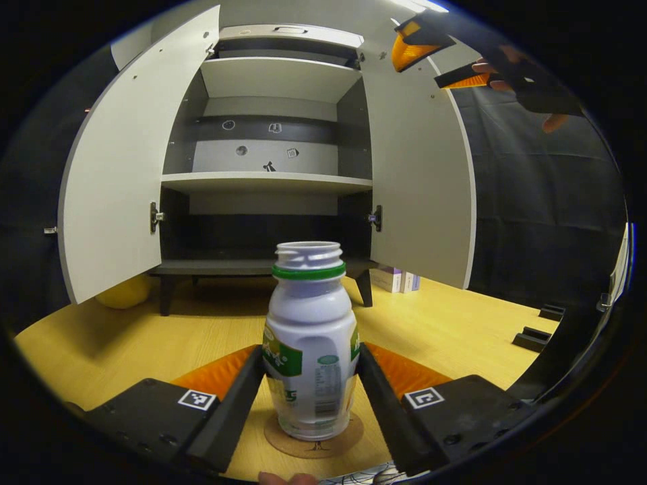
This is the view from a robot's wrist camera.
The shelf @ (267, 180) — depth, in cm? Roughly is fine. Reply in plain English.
In this image, the depth of the shelf @ (267, 180) is roughly 42 centimetres.
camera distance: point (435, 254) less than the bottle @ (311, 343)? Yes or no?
no
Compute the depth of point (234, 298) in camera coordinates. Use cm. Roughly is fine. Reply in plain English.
The distance between the lens and point (234, 298) is 51 centimetres.
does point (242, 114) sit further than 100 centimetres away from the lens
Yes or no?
no
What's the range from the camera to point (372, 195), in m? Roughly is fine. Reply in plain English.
The distance from the camera to point (372, 195) is 0.48 metres.
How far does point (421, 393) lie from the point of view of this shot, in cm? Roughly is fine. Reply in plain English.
Relative to the camera, point (421, 393) sits at a depth of 7 centimetres.
